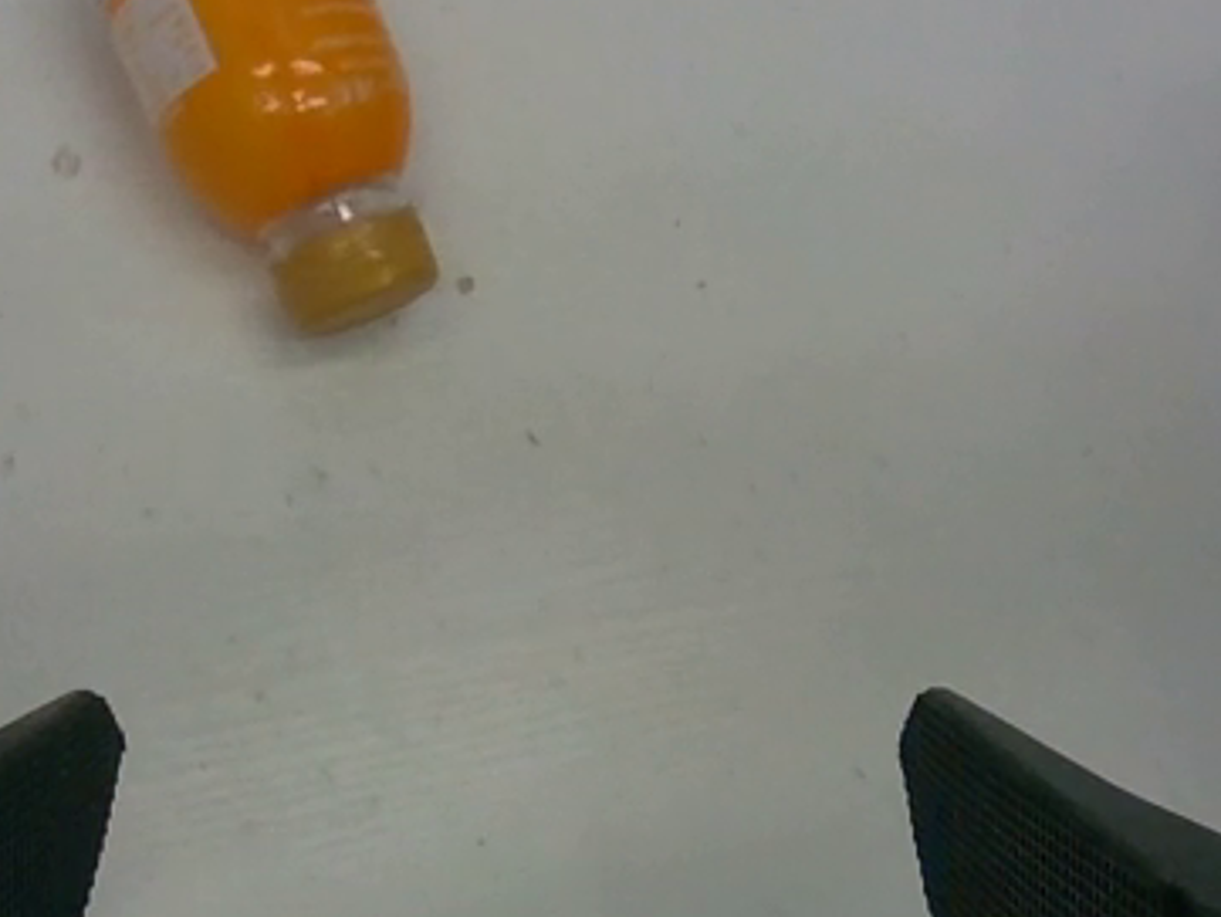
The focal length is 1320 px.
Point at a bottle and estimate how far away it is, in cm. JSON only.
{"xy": [248, 28], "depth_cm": 30.1}
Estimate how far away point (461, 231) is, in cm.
36.9
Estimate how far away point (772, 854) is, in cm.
35.2
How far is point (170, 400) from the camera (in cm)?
33.4
